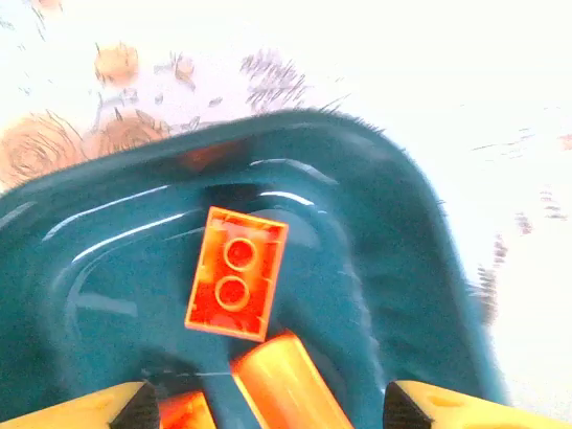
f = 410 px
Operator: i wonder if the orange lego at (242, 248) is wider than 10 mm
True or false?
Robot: true
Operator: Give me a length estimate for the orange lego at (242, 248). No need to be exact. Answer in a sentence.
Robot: Physically, the orange lego at (242, 248) is about 48 mm in length.
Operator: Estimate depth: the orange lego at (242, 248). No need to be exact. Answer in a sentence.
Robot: The orange lego at (242, 248) appears at a camera distance of 165 mm.
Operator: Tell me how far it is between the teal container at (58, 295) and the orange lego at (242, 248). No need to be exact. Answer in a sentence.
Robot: The distance of the teal container at (58, 295) from the orange lego at (242, 248) is about 78 mm.
